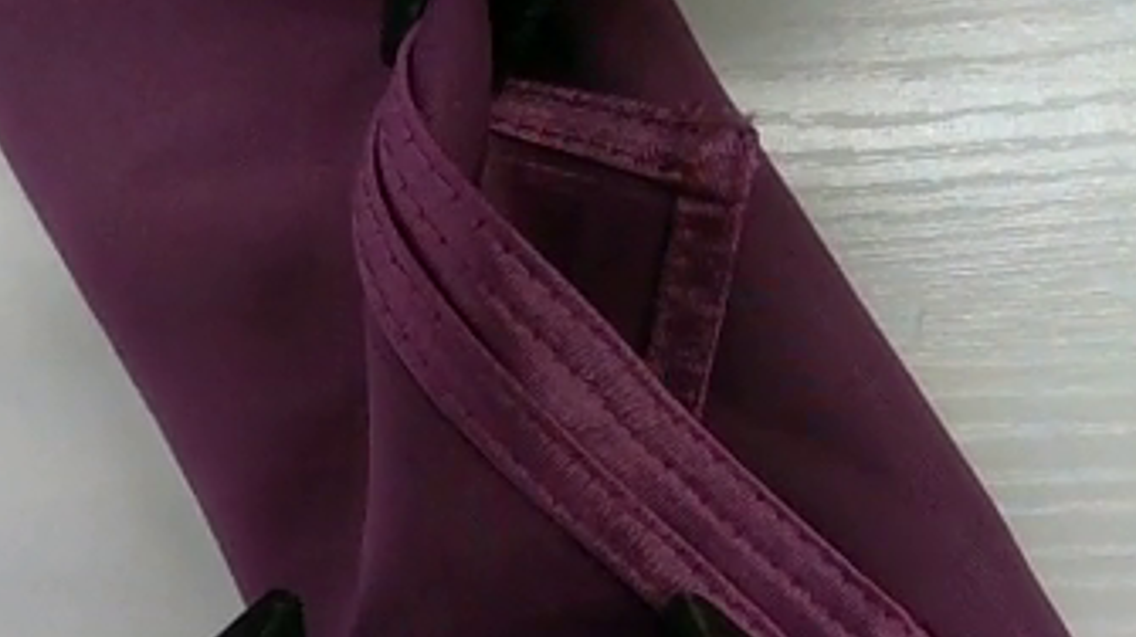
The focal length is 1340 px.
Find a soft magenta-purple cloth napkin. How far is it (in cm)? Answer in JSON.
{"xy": [503, 364], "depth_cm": 14.3}
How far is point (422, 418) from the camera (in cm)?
14.6
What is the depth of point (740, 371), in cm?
16.2
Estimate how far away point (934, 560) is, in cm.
16.3
